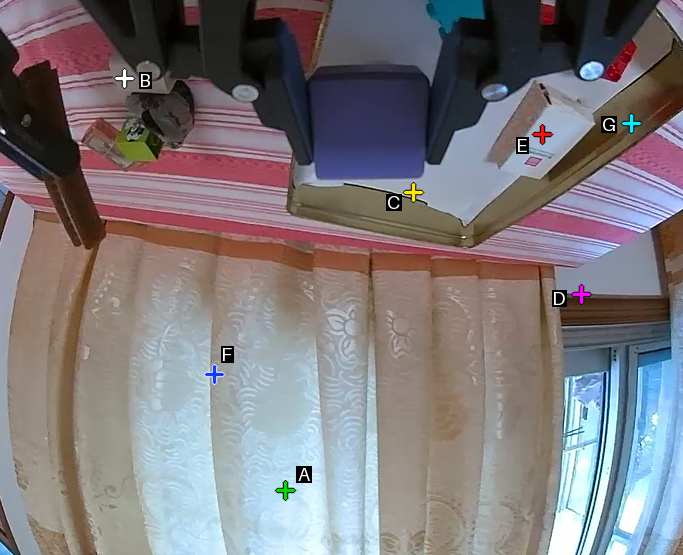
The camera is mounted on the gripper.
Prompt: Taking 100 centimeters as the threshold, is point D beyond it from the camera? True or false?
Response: false

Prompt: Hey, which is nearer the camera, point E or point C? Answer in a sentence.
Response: Of point E and point C, nearest the camera position is point E.

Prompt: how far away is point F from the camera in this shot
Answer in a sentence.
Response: The camera sees point F at a depth of 44.7 centimeters.

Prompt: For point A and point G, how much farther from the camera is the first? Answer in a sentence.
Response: Along the viewing axis, point A lies beyond point G by 30.3 centimeters.

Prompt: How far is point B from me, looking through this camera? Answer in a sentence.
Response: From the viewpoint of this photo, point B is 16.9 centimeters away.

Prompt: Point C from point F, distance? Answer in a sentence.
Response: distance from point C to point F is roughly 36.7 centimeters

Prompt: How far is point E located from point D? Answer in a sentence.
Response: distance from point E to point D is roughly 54.0 centimeters

